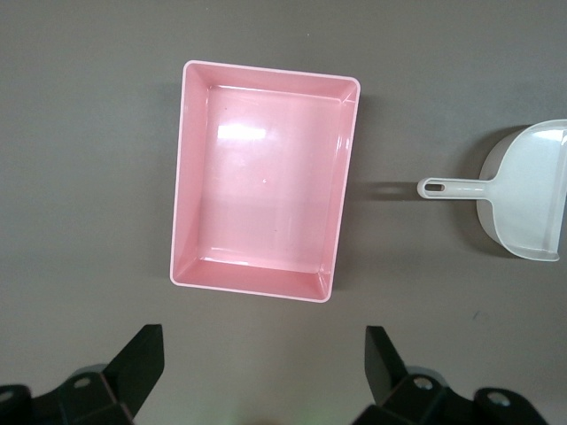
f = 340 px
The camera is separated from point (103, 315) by 62.5 cm.
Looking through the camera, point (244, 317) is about 62.1 cm away.
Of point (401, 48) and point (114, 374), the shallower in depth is point (114, 374).
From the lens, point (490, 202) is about 52.4 cm away.
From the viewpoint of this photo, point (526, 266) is 60.1 cm away.
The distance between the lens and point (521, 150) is 56.1 cm.
